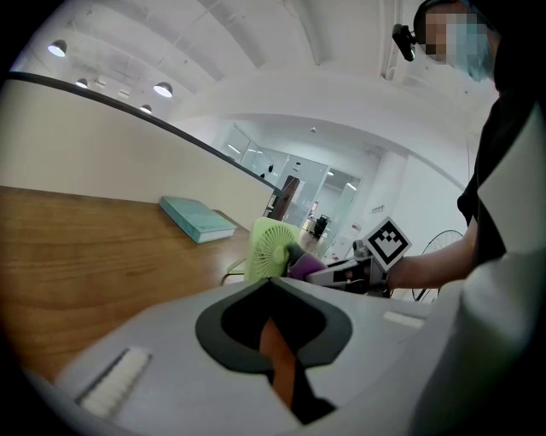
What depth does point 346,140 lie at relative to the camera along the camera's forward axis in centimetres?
289.0

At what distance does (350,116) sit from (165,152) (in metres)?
2.022

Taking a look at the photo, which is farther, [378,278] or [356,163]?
[356,163]

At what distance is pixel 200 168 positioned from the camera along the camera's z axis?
0.482m

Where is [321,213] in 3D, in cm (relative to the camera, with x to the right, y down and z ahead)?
(163.9, -9.3, 397.9)

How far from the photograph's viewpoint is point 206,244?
0.320 meters

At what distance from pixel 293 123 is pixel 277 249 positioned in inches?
88.67

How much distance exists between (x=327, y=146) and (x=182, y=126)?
182.75 inches

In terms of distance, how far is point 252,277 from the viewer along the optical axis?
0.651 ft

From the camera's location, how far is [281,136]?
372.5 cm

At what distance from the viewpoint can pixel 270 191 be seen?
42.98 inches

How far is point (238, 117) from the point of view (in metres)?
2.290

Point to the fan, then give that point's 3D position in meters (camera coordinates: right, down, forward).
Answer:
(269,247), at (-0.002, 0.056, 0.224)

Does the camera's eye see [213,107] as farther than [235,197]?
Yes

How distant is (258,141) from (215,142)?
165.8cm

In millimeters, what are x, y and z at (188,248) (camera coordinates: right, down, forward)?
(-193, 76, 271)

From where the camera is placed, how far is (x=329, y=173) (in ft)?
11.298

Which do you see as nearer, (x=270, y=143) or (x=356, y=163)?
(x=356, y=163)
